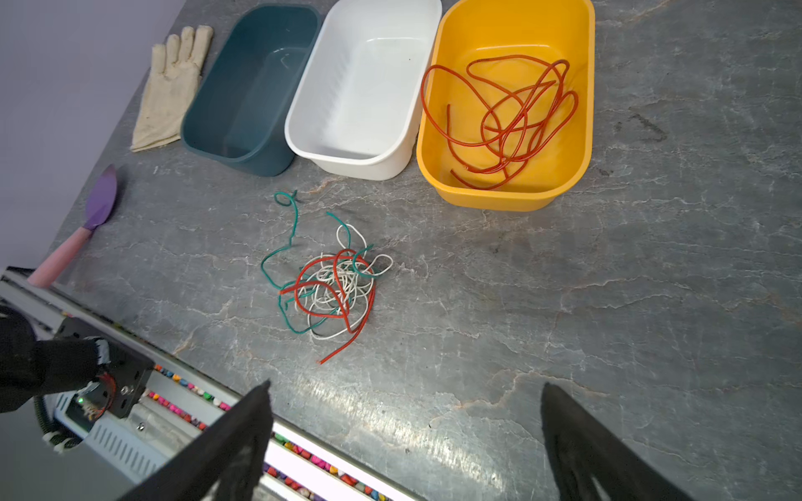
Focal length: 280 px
Operator: Would the yellow bin at column 547, row 30 be cut away before the middle if you cropped the photo bit by bit from its left side?
Robot: No.
Operator: Which side of the frame, right or left, is free of the yellow bin at column 547, row 30?
Robot: Left.
